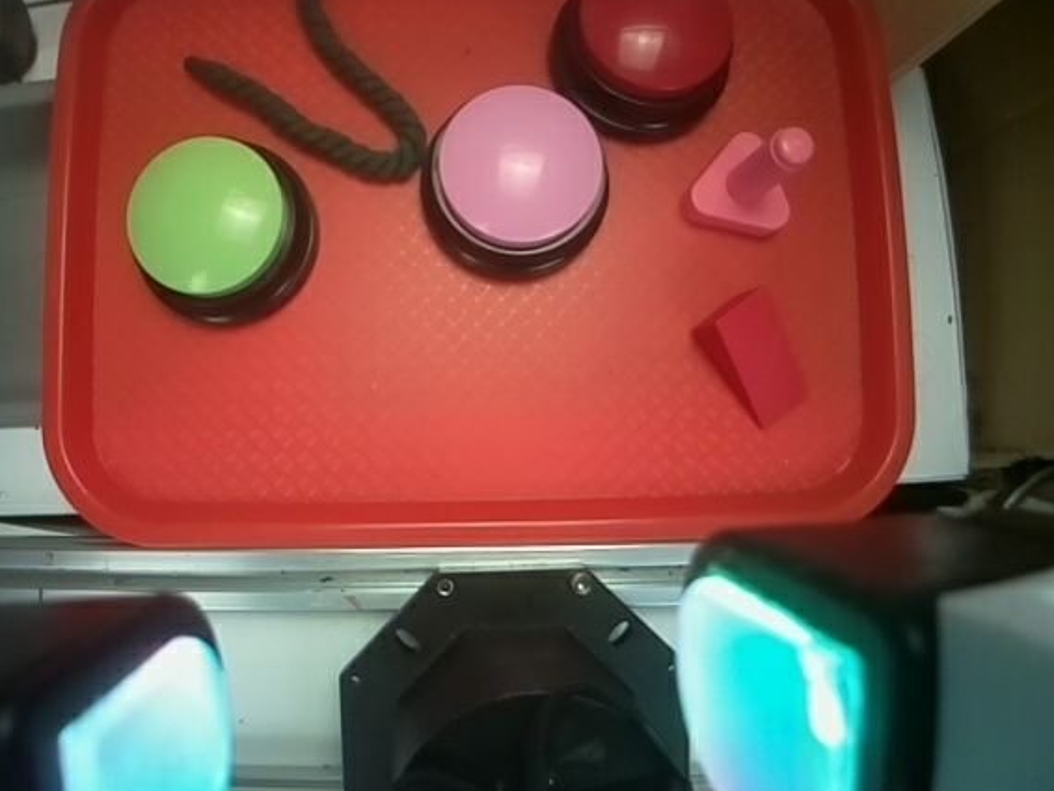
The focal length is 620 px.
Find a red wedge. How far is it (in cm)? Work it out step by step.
Pixel: (755, 352)
Opposite edges: (725, 382), (786, 336)
Size in pixels = √((786 − 725)² + (382 − 336)²) = 76 px
Physical size ≈ 3.6 cm
Depth = focal length × physical size ÷ size in pixels = 620 × 3.6 ÷ 76 = 29.4 cm
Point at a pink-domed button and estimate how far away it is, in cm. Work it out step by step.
Pixel: (516, 174)
Opposite edges: (431, 171), (606, 171)
Size in pixels = 606 − 431 = 175 px
Physical size ≈ 7.3 cm
Depth = focal length × physical size ÷ size in pixels = 620 × 7.3 ÷ 175 = 25.9 cm
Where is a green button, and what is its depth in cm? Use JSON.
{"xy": [209, 220], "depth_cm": 25.2}
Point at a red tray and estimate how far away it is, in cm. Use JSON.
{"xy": [451, 440], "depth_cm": 28.4}
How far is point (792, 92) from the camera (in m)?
0.294
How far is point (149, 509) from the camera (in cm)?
27.7
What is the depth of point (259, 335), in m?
0.284
